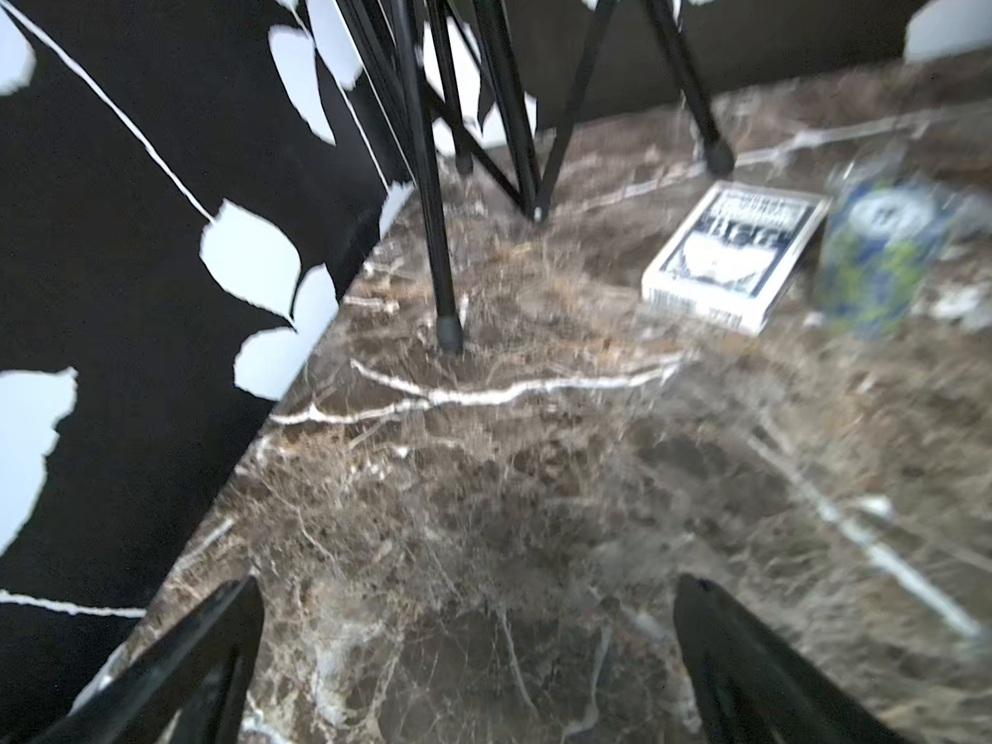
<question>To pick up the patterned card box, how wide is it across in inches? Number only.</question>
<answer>2.8</answer>
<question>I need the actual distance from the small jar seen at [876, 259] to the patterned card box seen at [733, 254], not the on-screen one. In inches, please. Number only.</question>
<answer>2.6</answer>
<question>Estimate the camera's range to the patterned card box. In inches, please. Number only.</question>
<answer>9.5</answer>
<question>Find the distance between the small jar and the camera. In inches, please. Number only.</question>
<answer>7.2</answer>
